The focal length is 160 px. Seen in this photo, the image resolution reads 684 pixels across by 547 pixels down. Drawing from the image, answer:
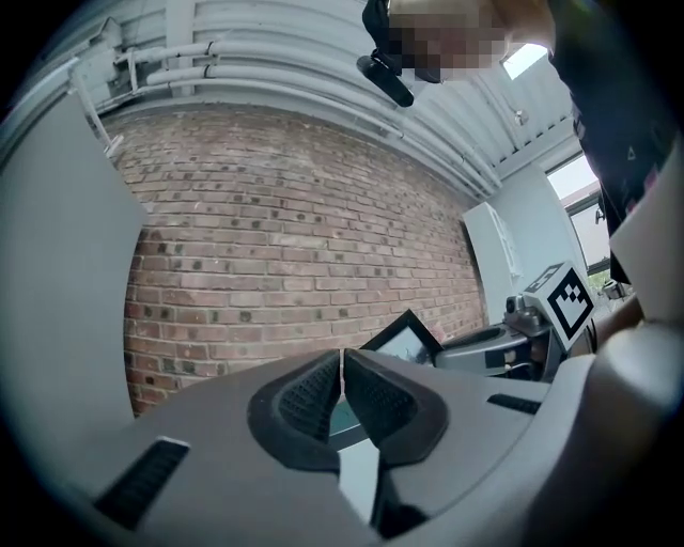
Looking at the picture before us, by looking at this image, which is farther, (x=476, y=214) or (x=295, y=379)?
(x=476, y=214)

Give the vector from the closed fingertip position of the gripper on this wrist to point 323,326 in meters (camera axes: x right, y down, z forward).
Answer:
(-0.083, 0.163, 0.500)

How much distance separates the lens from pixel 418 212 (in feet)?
3.662

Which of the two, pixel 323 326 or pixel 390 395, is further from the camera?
pixel 323 326

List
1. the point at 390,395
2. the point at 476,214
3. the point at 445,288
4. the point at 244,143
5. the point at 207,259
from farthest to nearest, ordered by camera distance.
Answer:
the point at 476,214, the point at 445,288, the point at 244,143, the point at 207,259, the point at 390,395

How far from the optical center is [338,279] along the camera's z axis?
0.691m

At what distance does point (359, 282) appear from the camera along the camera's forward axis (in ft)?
2.409

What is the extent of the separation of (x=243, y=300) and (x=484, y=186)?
117.26 inches

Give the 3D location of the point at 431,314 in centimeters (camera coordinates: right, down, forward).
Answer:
(53.4, 26.3, 88.7)

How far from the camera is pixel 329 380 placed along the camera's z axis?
0.286ft

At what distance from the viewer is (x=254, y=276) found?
552mm

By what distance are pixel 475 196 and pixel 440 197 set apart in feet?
4.803

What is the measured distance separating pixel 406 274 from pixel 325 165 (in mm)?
797

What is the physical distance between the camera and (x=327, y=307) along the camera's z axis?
0.638 m

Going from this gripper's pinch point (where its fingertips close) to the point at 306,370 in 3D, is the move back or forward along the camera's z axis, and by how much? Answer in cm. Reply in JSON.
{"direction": "back", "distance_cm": 3.7}

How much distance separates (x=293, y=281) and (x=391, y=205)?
796 millimetres

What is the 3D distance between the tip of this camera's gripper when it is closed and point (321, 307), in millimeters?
534

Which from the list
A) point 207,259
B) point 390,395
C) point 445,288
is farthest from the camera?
point 445,288

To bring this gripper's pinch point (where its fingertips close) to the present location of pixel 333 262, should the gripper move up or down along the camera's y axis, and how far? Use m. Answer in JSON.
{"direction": "up", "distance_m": 0.092}

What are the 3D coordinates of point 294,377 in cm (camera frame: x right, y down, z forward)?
(-2.2, 4.9, 6.5)

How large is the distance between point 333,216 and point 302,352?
0.622 metres

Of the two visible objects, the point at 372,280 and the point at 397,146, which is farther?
the point at 397,146

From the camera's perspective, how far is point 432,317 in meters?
0.883

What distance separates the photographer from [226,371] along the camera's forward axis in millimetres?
423

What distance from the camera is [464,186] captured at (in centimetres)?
189.5

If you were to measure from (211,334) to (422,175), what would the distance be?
1936 millimetres

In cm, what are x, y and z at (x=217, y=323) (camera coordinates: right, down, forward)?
(-42.6, 17.8, 45.7)
